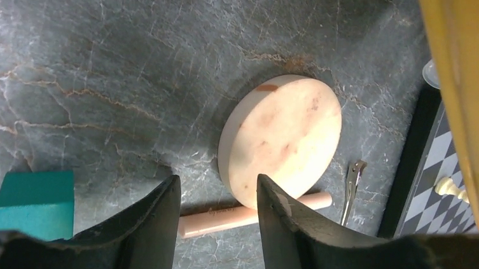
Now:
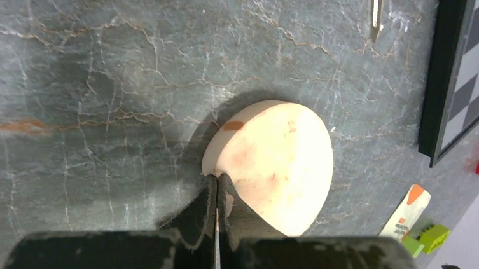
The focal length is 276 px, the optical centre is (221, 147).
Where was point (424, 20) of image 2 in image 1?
[375, 217]
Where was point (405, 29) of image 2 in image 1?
[362, 223]
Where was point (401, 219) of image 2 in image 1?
out of view
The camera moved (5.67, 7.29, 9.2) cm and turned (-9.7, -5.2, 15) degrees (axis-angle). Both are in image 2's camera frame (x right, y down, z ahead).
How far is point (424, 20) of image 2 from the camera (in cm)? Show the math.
Match in image 1: (375, 217)
Lens distortion: small
Without the rotation = (375, 217) rotated by (9.7, 5.2, -15) degrees = (414, 125)
Parallax in y = 125 - 20 = 105 px
Pixels from centre = 125 - 147 = -22 px
Depth = (focal length * move down - pixels from centre * move ahead) / parallax = (276 * 7.29 - (-22) * 9.2) / 105 = (2012.04 - (-202.4)) / 105 = 2214.44 / 105 = 21.1 cm
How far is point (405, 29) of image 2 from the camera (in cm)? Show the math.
Match in image 1: (362, 223)
Lens distortion: small
Without the rotation = (362, 223) rotated by (9.7, 5.2, -15) degrees = (401, 135)
Parallax in y = 135 - 29 = 106 px
Pixels from centre = 135 - 147 = -12 px
Depth = (focal length * move down - pixels from centre * move ahead) / parallax = (276 * 7.29 - (-12) * 9.2) / 106 = (2012.04 - (-110.4)) / 106 = 2122.44 / 106 = 20.0 cm
